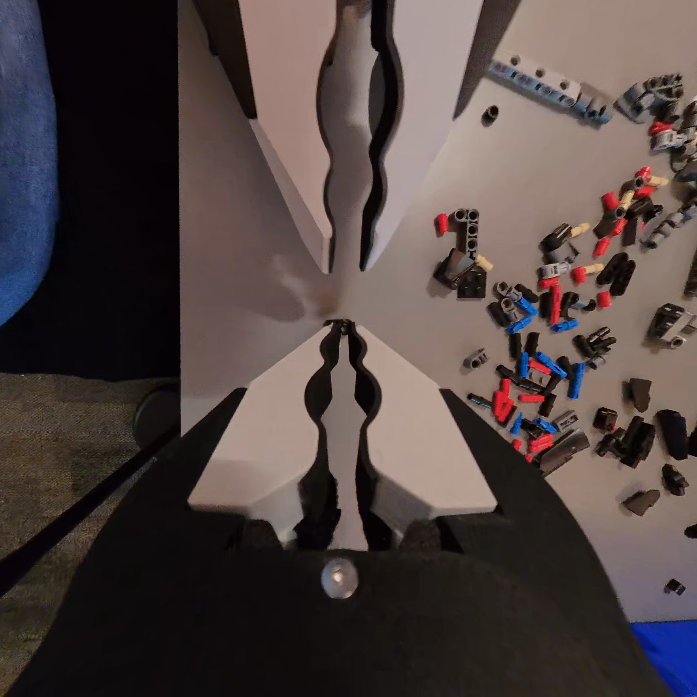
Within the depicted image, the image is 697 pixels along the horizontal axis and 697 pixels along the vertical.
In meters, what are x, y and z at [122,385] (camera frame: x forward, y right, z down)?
(0.880, -0.631, 0.106)

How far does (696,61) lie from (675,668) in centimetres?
38.0

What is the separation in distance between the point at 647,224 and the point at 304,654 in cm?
28.4

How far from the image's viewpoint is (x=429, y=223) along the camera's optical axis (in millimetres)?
191

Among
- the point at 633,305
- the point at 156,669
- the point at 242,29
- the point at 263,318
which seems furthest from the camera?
the point at 633,305

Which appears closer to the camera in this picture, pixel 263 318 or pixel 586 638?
pixel 586 638

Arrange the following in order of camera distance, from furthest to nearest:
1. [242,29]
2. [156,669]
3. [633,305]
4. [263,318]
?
[633,305], [263,318], [242,29], [156,669]

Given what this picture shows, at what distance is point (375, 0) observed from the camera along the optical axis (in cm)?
9.5

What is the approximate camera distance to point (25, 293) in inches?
8.74

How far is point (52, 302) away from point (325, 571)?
312 millimetres

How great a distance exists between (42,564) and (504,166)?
55.31 inches

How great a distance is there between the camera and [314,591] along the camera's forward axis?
0.047m

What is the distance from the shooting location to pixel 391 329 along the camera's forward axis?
194 mm

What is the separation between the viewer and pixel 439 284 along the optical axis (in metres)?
0.195

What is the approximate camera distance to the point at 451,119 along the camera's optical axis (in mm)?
108

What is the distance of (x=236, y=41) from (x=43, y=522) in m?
1.291

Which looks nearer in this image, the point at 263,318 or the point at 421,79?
the point at 421,79

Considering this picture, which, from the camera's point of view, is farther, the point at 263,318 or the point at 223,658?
the point at 263,318

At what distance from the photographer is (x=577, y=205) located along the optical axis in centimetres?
20.2

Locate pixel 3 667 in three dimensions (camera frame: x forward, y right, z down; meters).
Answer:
(0.904, -1.024, 0.951)

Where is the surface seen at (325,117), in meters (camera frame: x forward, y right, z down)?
(0.177, -0.013, -0.126)

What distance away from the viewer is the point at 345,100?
17.8cm

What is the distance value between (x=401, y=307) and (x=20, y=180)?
0.773 feet
